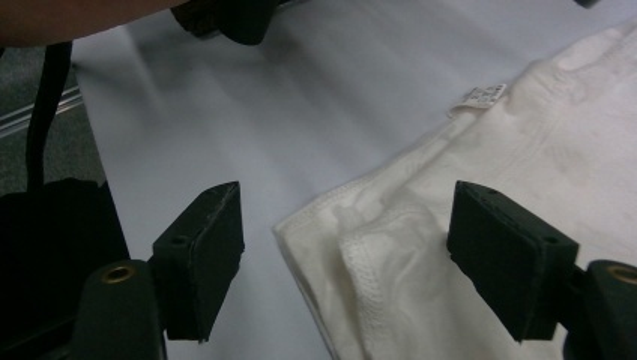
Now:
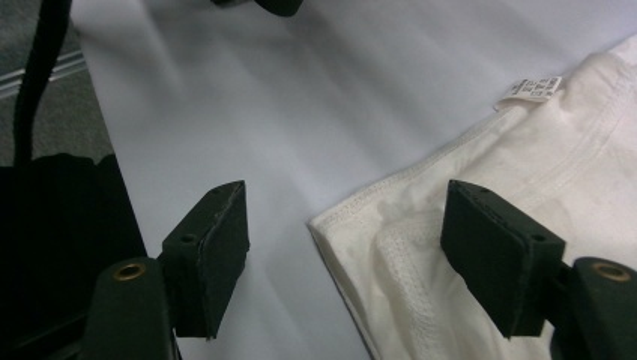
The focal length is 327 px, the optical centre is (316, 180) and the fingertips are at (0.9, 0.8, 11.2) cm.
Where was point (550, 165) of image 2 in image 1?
[493, 165]
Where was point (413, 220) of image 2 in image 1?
[366, 221]
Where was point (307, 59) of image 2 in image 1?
[280, 79]
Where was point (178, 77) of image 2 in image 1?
[161, 101]
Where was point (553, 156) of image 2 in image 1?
[496, 157]
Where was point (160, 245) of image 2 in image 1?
[149, 248]
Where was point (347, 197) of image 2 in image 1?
[307, 203]
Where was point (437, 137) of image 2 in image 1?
[397, 144]
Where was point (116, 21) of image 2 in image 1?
[110, 56]
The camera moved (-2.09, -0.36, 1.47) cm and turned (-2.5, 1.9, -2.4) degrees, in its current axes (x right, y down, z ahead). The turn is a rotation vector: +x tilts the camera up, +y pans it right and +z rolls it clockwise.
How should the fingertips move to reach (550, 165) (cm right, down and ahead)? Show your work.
Same point in image 1: (493, 165)
Lens distortion: small
Without the rotation = (493, 165) rotated by (2.5, -1.9, 2.4) degrees = (480, 158)
Disparity in x = 480 - 550 = -70 px
Pixels from centre = 480 - 316 = 164 px
Depth = (focal length * move right - pixels from centre * move ahead) / disparity = (327 * (-2.09) - 164 * 1.47) / (-70) = (-683.43 - 241.08) / (-70) = -924.51 / (-70) = 13.2 cm
Right of the camera = (x - centre x) * depth / focal length = (550 - 316) * 13.2 / 327 = 9.4 cm
Down from the camera = (y - centre y) * depth / focal length = (165 - 180) * 13.2 / 327 = -0.6 cm
Offset = (right, down, depth) - fingertips = (9.4, -0.6, 13.2) - (0.9, 0.8, 11.2) = (8.5, -1.4, 2.0) cm
Between the fingers? no
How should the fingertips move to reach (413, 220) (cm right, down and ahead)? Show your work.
Same point in image 1: (366, 221)
Lens distortion: small
Without the rotation = (366, 221) rotated by (2.5, -1.9, 2.4) degrees = (353, 208)
Disparity in x = 353 - 413 = -60 px
Pixels from centre = 353 - 316 = 37 px
Depth = (focal length * move right - pixels from centre * move ahead) / disparity = (327 * (-2.09) - 37 * 1.47) / (-60) = (-683.43 - 54.39) / (-60) = -737.82 / (-60) = 12.3 cm
Right of the camera = (x - centre x) * depth / focal length = (413 - 316) * 12.3 / 327 = 3.6 cm
Down from the camera = (y - centre y) * depth / focal length = (220 - 180) * 12.3 / 327 = 1.5 cm
Offset = (right, down, depth) - fingertips = (3.6, 1.5, 12.3) - (0.9, 0.8, 11.2) = (2.7, 0.7, 1.1) cm
Between the fingers? maybe
